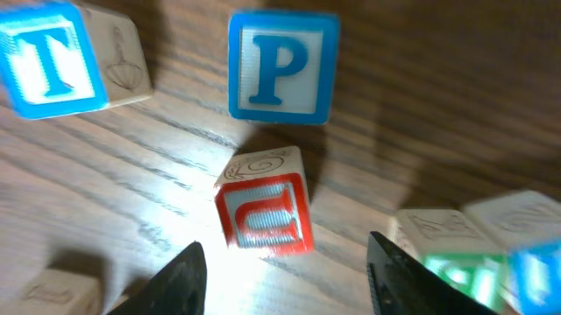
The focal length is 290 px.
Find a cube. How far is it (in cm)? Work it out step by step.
Pixel: (283, 42)
Edge pixels: (229, 63), (334, 70)
Span in the image = sqrt((334 - 229)**2 + (70 - 63)**2) = 105 px
Actual span ~ 3.0 cm
Depth = focal length * actual span / span in the image = 290 * 3.0 / 105 = 8.3 cm
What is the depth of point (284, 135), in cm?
11.7
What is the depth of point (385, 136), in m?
0.115
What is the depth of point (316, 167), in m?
0.121
